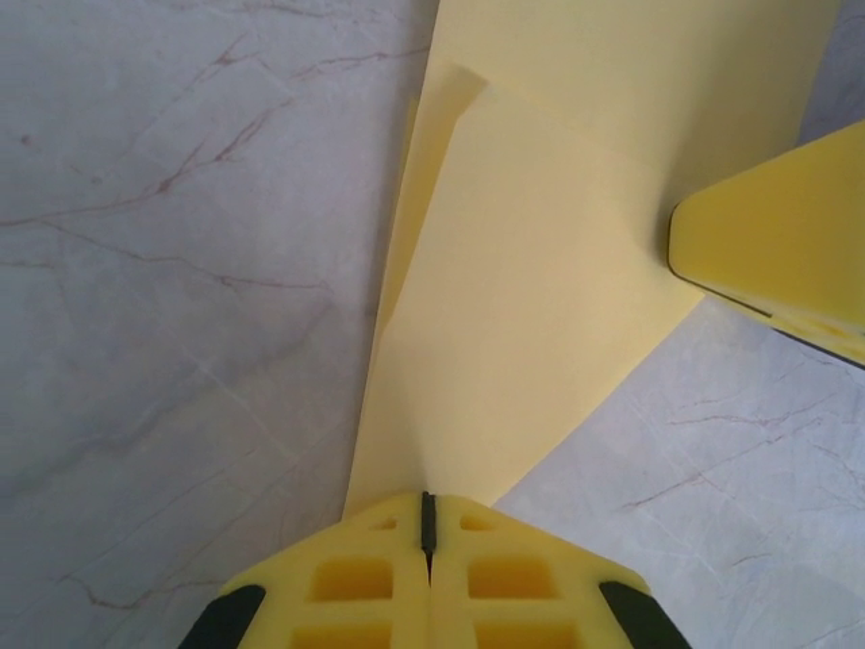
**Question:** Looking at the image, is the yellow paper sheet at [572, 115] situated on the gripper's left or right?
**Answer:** From what I can see, right.

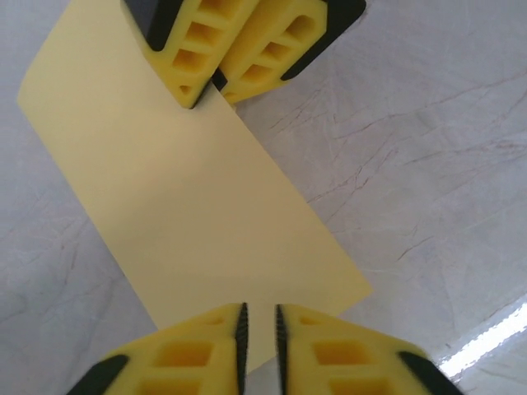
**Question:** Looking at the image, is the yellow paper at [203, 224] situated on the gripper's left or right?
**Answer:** From what I can see, left.

